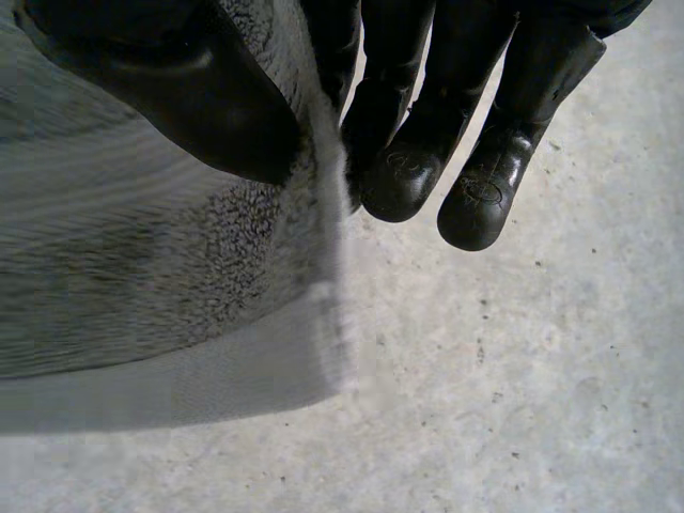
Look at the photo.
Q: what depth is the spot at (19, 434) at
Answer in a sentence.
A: Along the camera's viewing axis, the spot at (19, 434) is 0.452 m out.
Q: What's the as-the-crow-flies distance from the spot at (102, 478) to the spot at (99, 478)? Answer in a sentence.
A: From the spot at (102, 478) to the spot at (99, 478) it is 0.002 m.
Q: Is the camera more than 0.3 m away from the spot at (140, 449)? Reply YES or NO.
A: YES
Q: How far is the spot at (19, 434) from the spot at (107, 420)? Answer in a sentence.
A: The distance of the spot at (19, 434) from the spot at (107, 420) is about 0.084 m.
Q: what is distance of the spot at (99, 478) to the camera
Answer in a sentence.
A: From the lens, the spot at (99, 478) is about 0.474 m away.
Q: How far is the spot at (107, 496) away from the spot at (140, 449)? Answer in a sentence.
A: The real-world distance between the spot at (107, 496) and the spot at (140, 449) is approximately 0.058 m.
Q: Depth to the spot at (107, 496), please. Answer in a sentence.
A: From the viewpoint of this photo, the spot at (107, 496) is 0.475 m away.
